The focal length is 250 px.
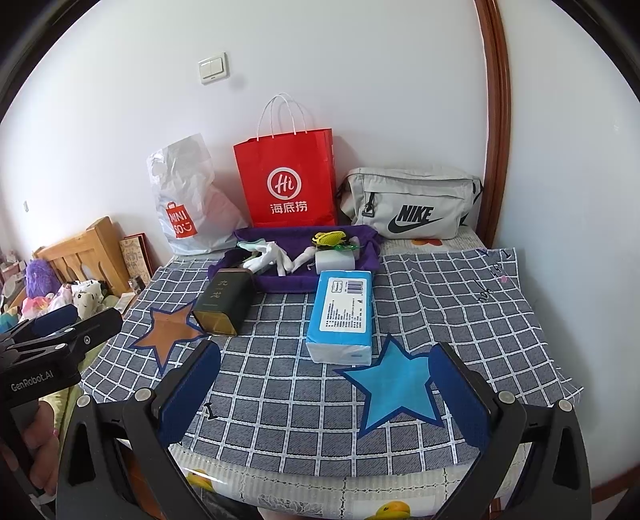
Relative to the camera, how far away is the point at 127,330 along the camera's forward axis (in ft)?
1.341

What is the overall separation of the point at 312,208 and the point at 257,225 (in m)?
0.166

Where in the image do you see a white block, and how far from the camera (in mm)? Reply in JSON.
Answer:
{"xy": [335, 262], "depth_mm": 500}

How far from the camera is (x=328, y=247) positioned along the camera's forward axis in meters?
0.540

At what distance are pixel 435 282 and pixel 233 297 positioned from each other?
15.49 inches

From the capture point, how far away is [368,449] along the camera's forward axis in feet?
0.783

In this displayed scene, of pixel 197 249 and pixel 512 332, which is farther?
pixel 197 249

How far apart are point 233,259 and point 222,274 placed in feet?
0.360

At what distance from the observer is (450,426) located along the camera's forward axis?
0.244 metres

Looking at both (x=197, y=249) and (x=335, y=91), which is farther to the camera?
(x=197, y=249)

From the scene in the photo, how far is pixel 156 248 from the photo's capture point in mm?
852

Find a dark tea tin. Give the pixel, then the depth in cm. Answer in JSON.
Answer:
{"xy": [225, 302], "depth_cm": 38.8}

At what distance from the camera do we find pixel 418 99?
0.516m

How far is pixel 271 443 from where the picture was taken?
0.255 m

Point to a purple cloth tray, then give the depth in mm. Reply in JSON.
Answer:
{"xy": [288, 282], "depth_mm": 469}

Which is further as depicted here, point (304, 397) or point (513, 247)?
point (513, 247)

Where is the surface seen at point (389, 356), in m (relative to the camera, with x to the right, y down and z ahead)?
(0.097, 0.127, 0.350)

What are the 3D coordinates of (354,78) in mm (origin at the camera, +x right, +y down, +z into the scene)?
(76, -511, 498)

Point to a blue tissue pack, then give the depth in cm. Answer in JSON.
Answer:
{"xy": [343, 316], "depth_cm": 35.1}

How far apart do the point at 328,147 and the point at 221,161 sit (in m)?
0.342

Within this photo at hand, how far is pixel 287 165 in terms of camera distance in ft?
1.775
